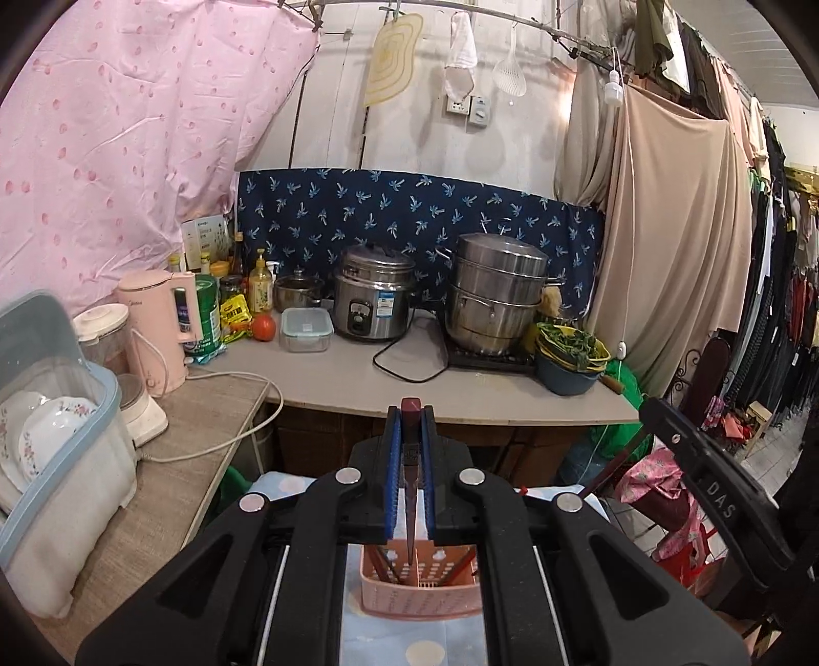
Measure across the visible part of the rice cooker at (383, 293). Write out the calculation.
Actual span ≈ 23.0 cm
Edge pixels: (335, 286), (410, 298)
Span in the image = √((410 - 335)² + (298 - 286)²) = 76 px
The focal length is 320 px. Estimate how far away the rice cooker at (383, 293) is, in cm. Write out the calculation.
Depth = focal length × actual span / span in the image = 320 × 23.0 / 76 = 96.8 cm
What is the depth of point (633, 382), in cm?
104.8
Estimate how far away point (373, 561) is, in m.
0.286
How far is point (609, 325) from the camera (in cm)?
107.9
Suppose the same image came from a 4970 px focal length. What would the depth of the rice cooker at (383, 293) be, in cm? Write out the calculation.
Depth = focal length × actual span / span in the image = 4970 × 23.0 / 76 = 1504.1 cm
